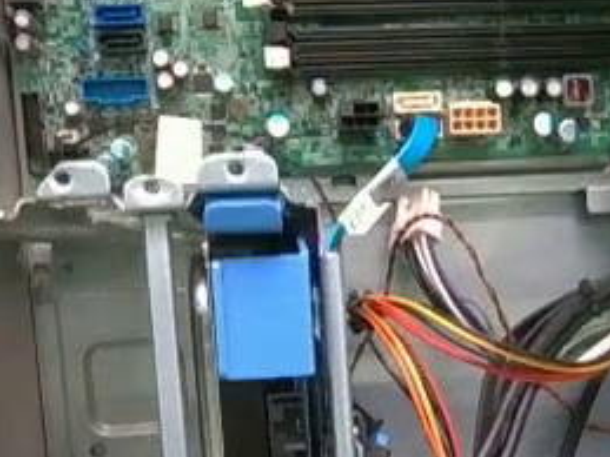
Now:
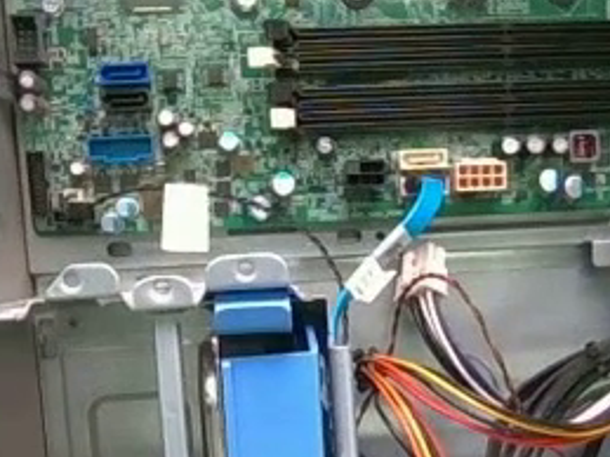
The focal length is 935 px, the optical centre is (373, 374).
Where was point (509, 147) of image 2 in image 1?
[503, 90]
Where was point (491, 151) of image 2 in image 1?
[484, 95]
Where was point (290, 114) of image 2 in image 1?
[285, 53]
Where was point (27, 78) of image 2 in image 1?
[22, 18]
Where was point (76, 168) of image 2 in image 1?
[71, 108]
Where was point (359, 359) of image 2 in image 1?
[354, 298]
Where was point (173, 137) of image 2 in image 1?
[167, 78]
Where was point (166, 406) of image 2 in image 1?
[156, 310]
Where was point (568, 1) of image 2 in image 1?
out of view
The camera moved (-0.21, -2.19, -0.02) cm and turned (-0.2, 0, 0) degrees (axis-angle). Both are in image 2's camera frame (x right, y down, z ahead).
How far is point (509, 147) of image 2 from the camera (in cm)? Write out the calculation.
Same point in image 1: (503, 90)
Lens distortion: small
Without the rotation = (503, 90) rotated by (0.2, 0, 0) degrees = (503, 86)
Disparity in y = 86 - 147 = -61 px
Pixels from centre = 86 - 374 = -288 px
Depth = (focal length * move down - pixels from centre * move ahead) / disparity = (935 * (-2.19) - (-288) * (-0.02)) / (-61) = (-2047.65 - 5.76) / (-61) = -2053.41 / (-61) = 33.7 cm
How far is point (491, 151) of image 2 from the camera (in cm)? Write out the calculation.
Same point in image 1: (484, 95)
Lens distortion: small
Without the rotation = (484, 95) rotated by (0.2, 0, 0) degrees = (484, 91)
Disparity in y = 91 - 151 = -60 px
Pixels from centre = 91 - 374 = -283 px
Depth = (focal length * move down - pixels from centre * move ahead) / disparity = (935 * (-2.19) - (-283) * (-0.02)) / (-60) = (-2047.65 - 5.66) / (-60) = -2053.31 / (-60) = 34.2 cm
